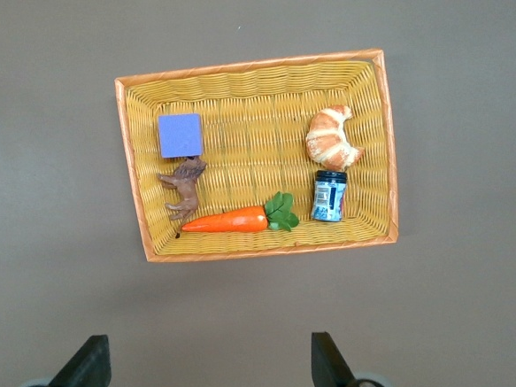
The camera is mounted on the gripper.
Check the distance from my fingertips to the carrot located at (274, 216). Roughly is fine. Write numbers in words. three hundred ninety-seven millimetres
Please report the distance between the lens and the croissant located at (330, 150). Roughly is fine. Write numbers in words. five hundred seventeen millimetres
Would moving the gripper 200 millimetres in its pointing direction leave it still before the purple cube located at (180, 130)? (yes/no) yes
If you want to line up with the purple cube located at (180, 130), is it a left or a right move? left
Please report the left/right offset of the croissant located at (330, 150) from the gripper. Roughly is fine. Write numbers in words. right by one hundred fifty-nine millimetres
